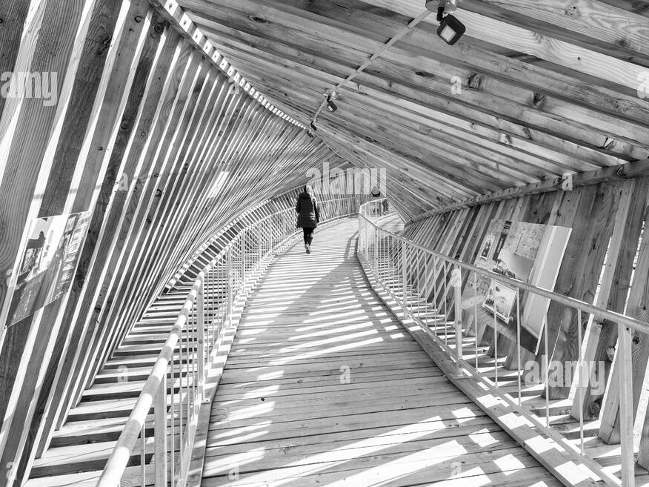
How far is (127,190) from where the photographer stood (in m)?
3.92

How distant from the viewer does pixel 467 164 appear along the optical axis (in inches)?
260

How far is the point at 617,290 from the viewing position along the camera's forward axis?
433 centimetres

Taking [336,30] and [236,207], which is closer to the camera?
[336,30]

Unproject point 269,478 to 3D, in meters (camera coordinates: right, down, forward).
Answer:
(-0.40, 1.71, 3.64)

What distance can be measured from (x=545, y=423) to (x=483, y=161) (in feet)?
10.7

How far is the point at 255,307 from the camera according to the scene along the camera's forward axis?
336 inches

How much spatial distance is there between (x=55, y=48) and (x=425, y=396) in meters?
4.33

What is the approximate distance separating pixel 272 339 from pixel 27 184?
4.71 metres

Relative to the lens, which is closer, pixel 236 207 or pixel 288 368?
pixel 288 368

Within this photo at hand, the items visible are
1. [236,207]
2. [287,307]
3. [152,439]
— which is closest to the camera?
[152,439]

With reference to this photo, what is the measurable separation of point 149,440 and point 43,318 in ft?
5.80

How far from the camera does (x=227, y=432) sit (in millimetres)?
4305

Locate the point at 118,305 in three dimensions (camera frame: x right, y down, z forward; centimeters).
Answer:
(-221, 66, 533)

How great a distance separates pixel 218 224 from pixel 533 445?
32.0ft

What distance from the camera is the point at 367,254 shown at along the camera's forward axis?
1306cm

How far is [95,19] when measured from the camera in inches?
106

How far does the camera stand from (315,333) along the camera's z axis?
23.3ft

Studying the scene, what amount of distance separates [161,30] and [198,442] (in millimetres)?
3212

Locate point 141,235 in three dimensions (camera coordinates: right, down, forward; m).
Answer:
(-1.87, -0.09, 5.04)

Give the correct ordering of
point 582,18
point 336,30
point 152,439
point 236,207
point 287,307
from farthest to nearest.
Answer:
1. point 236,207
2. point 287,307
3. point 152,439
4. point 336,30
5. point 582,18

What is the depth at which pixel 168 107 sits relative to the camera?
4.16 m

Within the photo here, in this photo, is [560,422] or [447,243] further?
[447,243]
